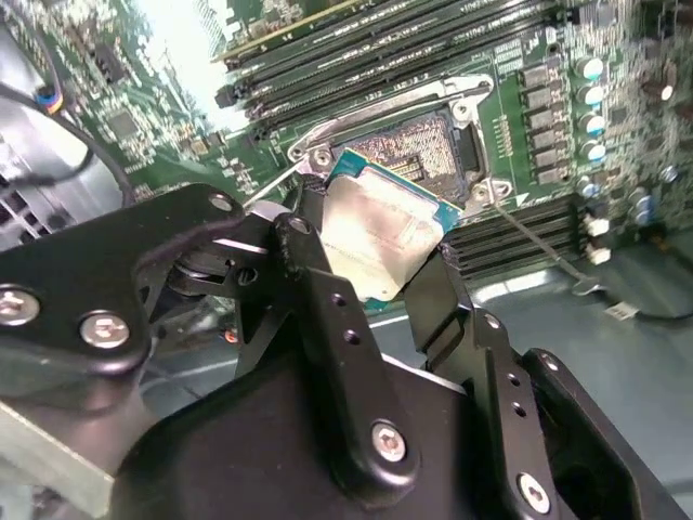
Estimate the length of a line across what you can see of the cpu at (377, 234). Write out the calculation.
True size ~ 4.0 cm
Opposite edges: (324, 206), (424, 260)
Size in pixels = sqrt((424 - 324)**2 + (260 - 206)**2) = 114 px
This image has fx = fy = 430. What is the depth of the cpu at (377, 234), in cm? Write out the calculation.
Distance = focal length * true size / size in pixels = 430 * 4.0 / 114 = 15.1 cm
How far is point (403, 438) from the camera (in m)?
0.06
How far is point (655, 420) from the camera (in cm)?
17.7
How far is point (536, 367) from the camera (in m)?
0.11
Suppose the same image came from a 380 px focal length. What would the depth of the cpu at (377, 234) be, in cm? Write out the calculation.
Distance = focal length * true size / size in pixels = 380 * 4.0 / 114 = 13.3 cm
